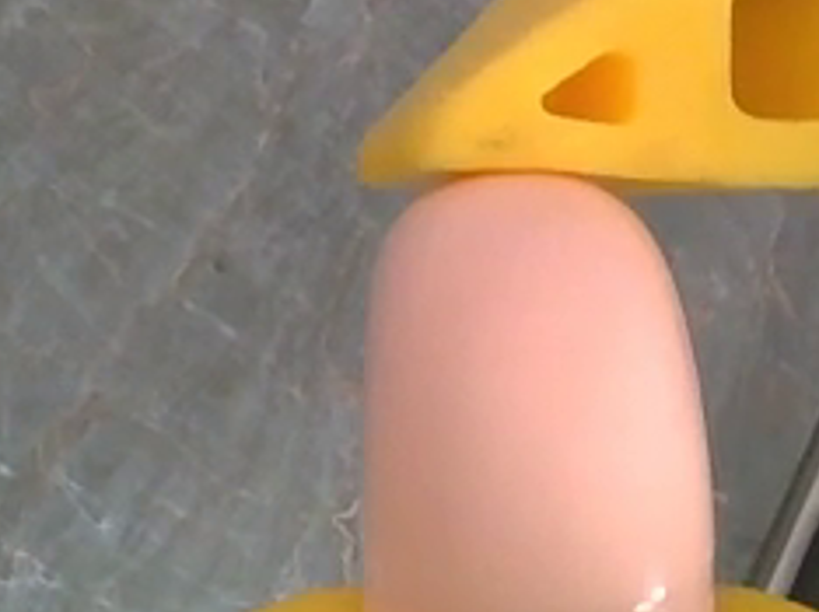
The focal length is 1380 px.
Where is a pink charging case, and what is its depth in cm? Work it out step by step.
Position in the image: (533, 505)
Opposite edges: (365, 556), (712, 556)
Apparent span = 712 − 365 = 347 px
Real span ≈ 1.9 cm
Distance from the camera = focal length × real span / apparent span = 1380 × 1.9 / 347 = 7.6 cm
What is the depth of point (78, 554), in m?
0.367
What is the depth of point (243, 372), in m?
0.431
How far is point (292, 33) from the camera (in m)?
0.522
